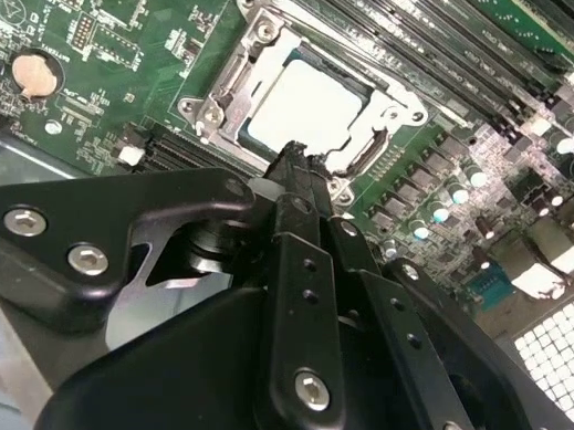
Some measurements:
Point column 475, row 383 closer than point column 555, row 87? -> Yes.
Relative to point column 249, row 371, how far back does point column 477, row 67 sit? Give it in centimetres. -> 12.4
Between point column 270, row 378 and point column 523, row 41, how much farther out is the latter? Give it in centimetres. -> 11.7
Let me check the distance from point column 475, row 383 to point column 523, row 41. Give it in centimetres. -> 14.7
What's the range from the camera to point column 534, row 348? Give it in centimetres. -> 23.5
